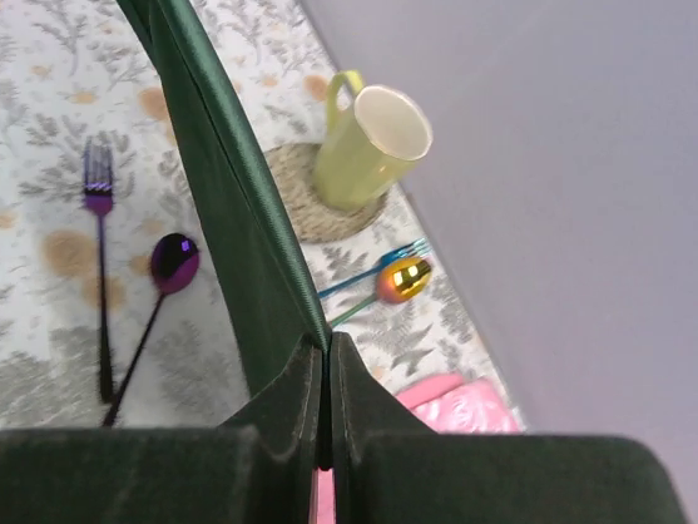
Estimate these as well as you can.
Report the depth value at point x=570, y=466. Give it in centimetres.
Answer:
3.3 cm, roughly.
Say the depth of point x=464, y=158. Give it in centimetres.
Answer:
I'd say 53.4 cm.
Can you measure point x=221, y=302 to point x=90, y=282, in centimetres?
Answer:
Straight line: 10.4 cm.
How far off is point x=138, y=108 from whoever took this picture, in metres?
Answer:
It's about 0.464 m away.
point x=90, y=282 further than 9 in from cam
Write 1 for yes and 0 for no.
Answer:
1
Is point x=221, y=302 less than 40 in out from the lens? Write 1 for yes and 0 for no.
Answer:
1
